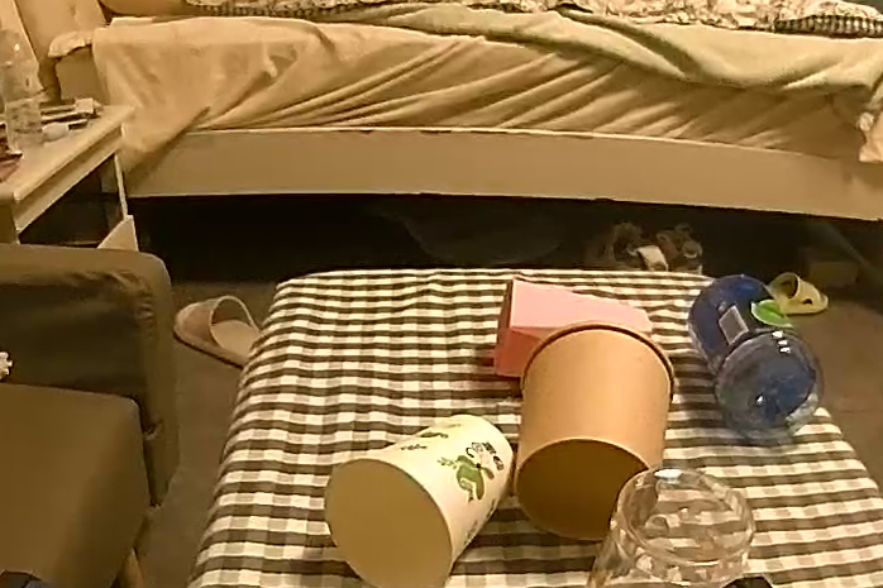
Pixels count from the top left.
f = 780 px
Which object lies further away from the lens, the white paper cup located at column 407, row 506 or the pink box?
The pink box.
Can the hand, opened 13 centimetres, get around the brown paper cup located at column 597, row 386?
Yes.
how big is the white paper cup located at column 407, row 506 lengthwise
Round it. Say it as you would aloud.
Nine centimetres.
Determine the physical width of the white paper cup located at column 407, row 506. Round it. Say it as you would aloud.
Six centimetres.
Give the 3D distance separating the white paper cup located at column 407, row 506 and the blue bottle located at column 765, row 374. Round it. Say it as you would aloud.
Twenty-five centimetres.
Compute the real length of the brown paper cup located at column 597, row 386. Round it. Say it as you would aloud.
Eleven centimetres.
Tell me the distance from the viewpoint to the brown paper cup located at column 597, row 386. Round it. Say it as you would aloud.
Thirty-eight centimetres.
